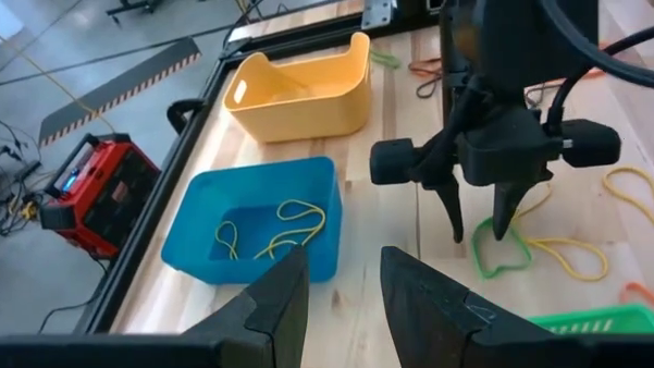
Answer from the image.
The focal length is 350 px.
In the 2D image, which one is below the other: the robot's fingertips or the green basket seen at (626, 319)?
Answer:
The green basket seen at (626, 319)
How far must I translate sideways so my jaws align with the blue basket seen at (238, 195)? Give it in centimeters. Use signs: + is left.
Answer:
10.7
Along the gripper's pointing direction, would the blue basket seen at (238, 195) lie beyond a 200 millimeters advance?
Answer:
Yes
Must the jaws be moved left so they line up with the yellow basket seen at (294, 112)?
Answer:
Yes
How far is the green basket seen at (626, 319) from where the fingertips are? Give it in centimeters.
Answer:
23.9
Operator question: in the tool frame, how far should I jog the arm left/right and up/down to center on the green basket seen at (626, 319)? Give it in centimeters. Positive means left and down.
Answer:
[-19.6, 9.8]
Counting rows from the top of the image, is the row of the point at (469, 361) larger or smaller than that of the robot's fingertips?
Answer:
Larger
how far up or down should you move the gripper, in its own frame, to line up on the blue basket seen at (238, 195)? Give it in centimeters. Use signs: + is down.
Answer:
9.4
